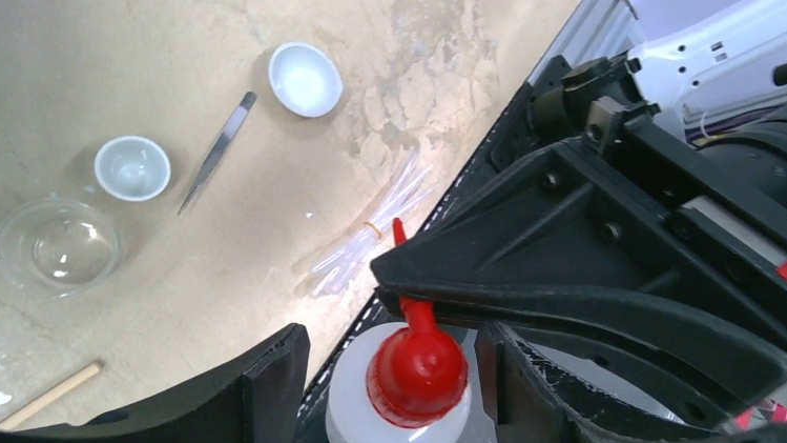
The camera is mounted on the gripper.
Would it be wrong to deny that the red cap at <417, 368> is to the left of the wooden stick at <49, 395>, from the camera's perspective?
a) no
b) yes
a)
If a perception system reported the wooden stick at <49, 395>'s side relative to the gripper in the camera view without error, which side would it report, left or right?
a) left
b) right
a)
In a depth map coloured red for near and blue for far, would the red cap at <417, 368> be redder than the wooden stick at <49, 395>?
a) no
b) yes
b)
